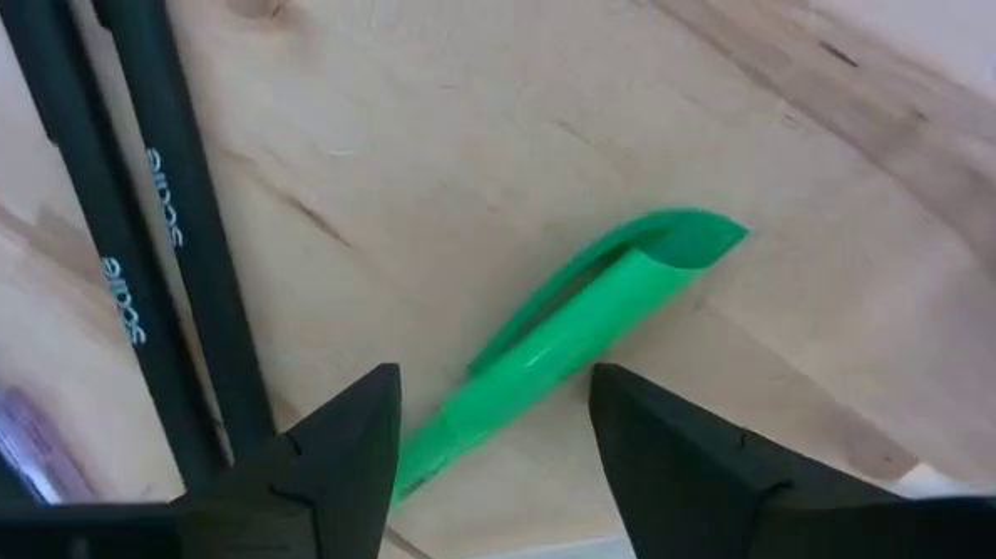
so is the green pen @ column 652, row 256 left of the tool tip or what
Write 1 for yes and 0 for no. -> 0
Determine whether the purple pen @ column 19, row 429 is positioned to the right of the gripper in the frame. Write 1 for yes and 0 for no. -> 0
